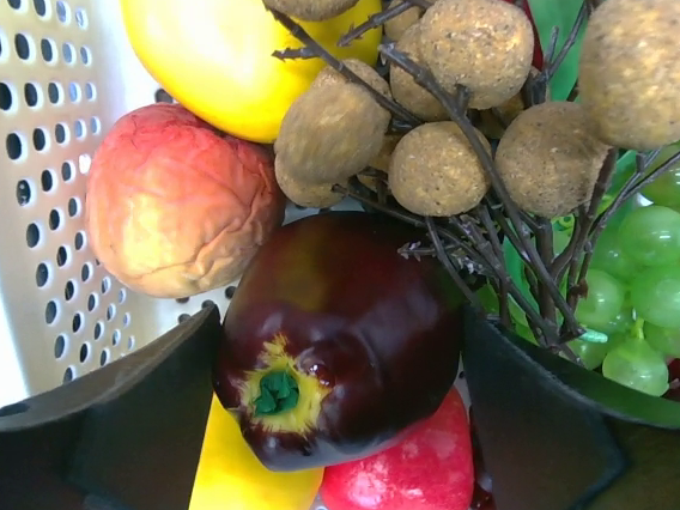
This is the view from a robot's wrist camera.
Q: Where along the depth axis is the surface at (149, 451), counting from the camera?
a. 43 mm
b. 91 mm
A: b. 91 mm
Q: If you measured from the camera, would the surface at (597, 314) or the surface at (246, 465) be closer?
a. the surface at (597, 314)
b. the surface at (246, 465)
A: a. the surface at (597, 314)
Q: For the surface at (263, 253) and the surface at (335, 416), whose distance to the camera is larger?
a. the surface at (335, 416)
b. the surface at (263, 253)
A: b. the surface at (263, 253)
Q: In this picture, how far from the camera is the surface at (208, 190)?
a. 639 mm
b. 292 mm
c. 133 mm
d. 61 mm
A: c. 133 mm
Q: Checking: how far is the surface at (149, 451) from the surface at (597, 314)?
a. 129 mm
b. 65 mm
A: a. 129 mm
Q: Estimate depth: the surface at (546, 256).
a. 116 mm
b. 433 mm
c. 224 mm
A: a. 116 mm
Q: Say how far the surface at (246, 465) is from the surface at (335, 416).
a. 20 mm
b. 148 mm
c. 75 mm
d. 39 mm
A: c. 75 mm
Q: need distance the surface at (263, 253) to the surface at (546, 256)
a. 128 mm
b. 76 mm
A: b. 76 mm
